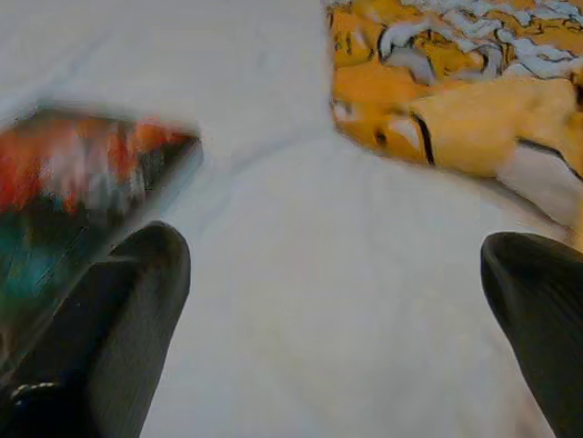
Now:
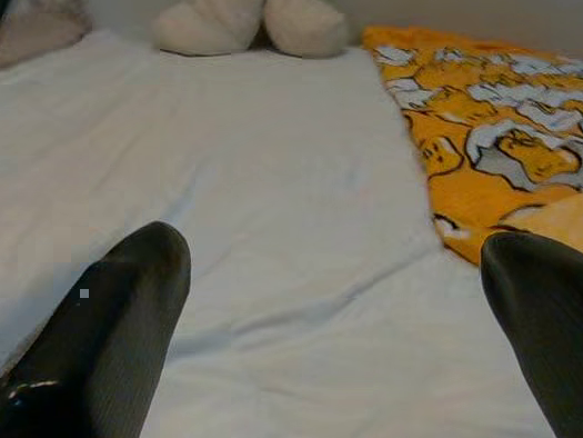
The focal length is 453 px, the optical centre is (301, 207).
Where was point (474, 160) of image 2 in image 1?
[384, 56]
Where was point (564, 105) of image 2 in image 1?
[487, 14]
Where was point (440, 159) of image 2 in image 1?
[349, 51]
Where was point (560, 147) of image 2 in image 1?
[472, 50]
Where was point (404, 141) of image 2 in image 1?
[321, 35]
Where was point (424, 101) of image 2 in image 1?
[350, 1]
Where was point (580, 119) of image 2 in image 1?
[497, 27]
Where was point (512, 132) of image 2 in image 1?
[427, 33]
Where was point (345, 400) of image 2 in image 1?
[203, 252]
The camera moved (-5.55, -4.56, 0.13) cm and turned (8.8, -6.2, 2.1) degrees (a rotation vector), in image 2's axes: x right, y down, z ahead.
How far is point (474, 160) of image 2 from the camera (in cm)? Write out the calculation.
Same point in image 1: (384, 56)
Lens distortion: small
Corrected for the turn = (384, 56) rotated by (-8.8, 6.2, -2.1) degrees = (427, 124)
Disparity in x = 427 - 474 = -47 px
Pixels from centre = 427 - 301 = 126 px
Depth = (focal length * move right - pixels from centre * move ahead) / disparity = (453 * (-5.55) - 126 * 0.13) / (-47) = (-2514.15 - 16.38) / (-47) = -2530.53 / (-47) = 53.8 cm
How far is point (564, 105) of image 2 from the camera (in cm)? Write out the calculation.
Same point in image 1: (487, 14)
Lens distortion: small
Corrected for the turn = (487, 14) rotated by (-8.8, 6.2, -2.1) degrees = (529, 77)
Disparity in x = 529 - 564 = -35 px
Pixels from centre = 529 - 301 = 228 px
Depth = (focal length * move right - pixels from centre * move ahead) / disparity = (453 * (-5.55) - 228 * 0.13) / (-35) = (-2514.15 - 29.64) / (-35) = -2543.79 / (-35) = 72.7 cm
